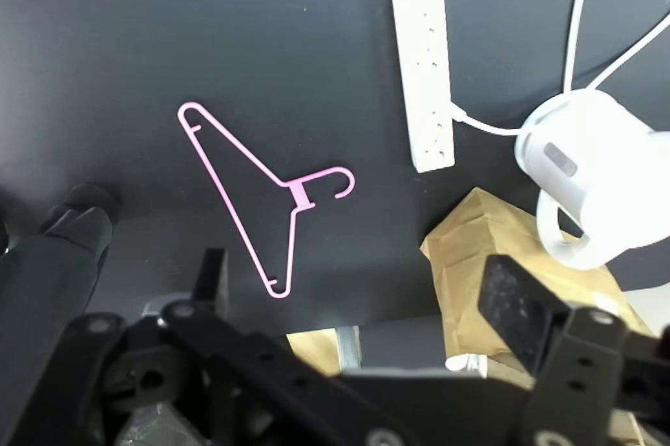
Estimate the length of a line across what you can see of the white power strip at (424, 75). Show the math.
True size: about 5.8 cm
Opposite edges: (401, 77), (449, 73)
Apparent size = sqrt((449 - 401)^2 + (77 - 73)^2) = 48 px
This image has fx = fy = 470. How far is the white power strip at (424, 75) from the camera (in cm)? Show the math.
Depth = focal length * true size / apparent size = 470 * 5.8 / 48 = 56.8 cm
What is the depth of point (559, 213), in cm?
70.8
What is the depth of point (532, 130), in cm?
63.9
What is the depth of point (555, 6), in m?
0.57
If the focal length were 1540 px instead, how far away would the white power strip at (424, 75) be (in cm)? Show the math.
Depth = focal length * true size / apparent size = 1540 * 5.8 / 48 = 186.1 cm
